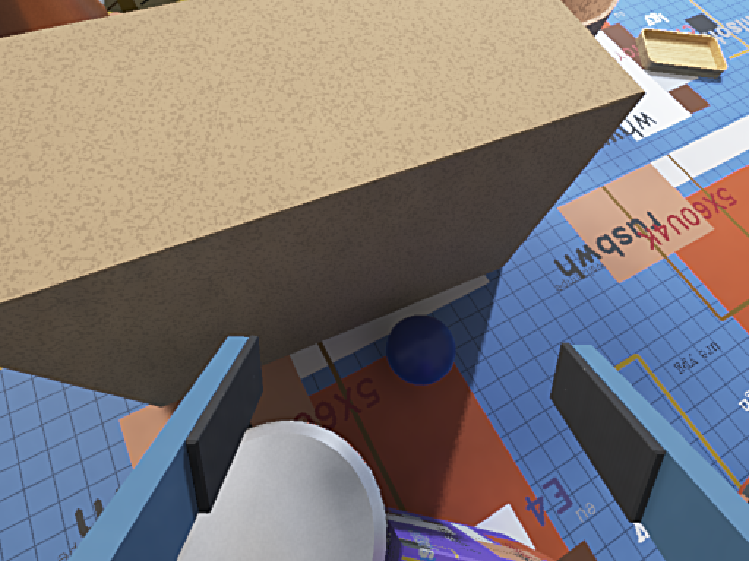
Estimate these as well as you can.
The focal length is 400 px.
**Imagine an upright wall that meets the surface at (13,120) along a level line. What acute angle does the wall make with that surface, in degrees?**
90 degrees.

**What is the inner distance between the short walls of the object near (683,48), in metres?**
0.075 metres.

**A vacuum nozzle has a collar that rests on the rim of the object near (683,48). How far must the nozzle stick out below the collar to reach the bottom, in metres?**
0.008 metres.

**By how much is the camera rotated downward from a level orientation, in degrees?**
66 degrees.

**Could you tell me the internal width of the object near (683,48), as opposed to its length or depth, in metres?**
0.048 metres.

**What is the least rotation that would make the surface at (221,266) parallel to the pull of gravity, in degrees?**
0 degrees.

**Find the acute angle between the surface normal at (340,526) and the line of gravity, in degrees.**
0 degrees.

